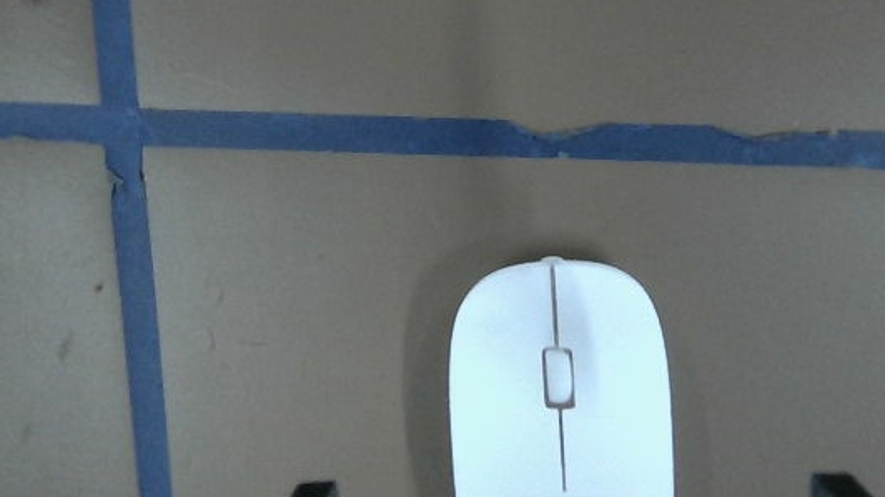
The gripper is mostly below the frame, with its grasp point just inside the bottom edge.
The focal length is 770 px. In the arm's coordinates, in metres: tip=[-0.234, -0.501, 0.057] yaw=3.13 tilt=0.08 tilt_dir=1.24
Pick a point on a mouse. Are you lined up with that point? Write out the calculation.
Mouse: at (559, 433)
Going straight down, the gripper lands at: (562, 416)
Gap right in the picture ≈ -0.001 m
Gap up in the picture ≈ -0.005 m
Picture right, in the arm's axes = (cos(yaw), sin(yaw)) = (cos(3.13), sin(3.13)) = (-1.000, 0.012)
Picture up, in the arm's axes = (-sin(yaw), cos(yaw)) = (-0.012, -1.000)
Move = gap right · picture right + gap up · picture up = -0.001 · (-1.000, 0.012) + (-0.005) · (-0.012, -1.000) = (0.001, 0.005) m
New position = tip + move = (-0.234, -0.501) + (0.001, 0.005) = (-0.233, -0.496) m
Length of the move = √(0.001² + 0.005²) = 0.005 m
Lined up (within 0.02 m)? 0.005 < 0.02, so yes
